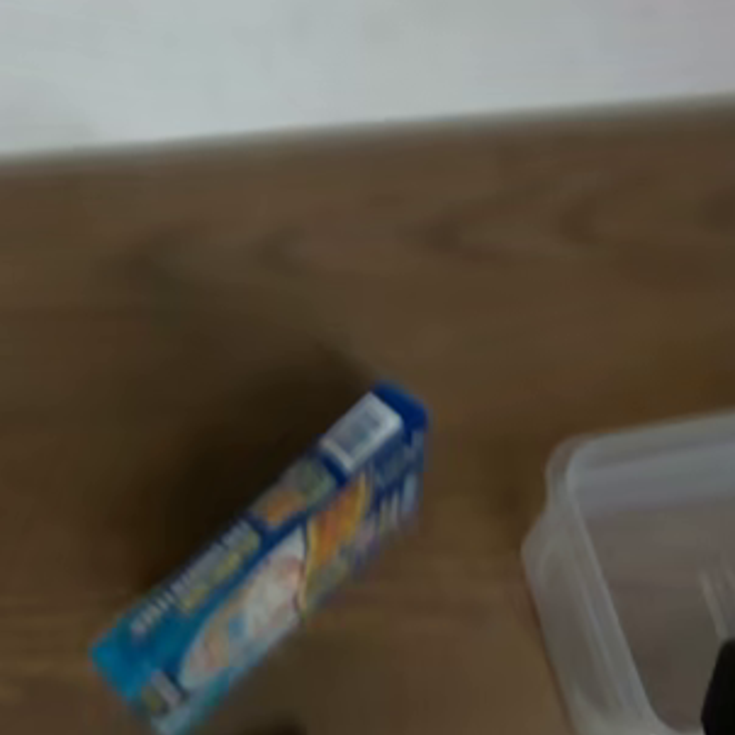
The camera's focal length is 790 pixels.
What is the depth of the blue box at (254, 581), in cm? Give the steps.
True size ≈ 16.6 cm
Opposite edges: (128, 699), (427, 421)
Size in pixels = √((427 − 128)² + (699 − 421)²) = 408 px
Distance from the camera = focal length × true size ÷ size in pixels = 790 × 16.6 ÷ 408 = 32.1 cm
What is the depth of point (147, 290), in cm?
48.9
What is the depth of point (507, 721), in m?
0.38
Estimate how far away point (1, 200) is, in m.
0.52
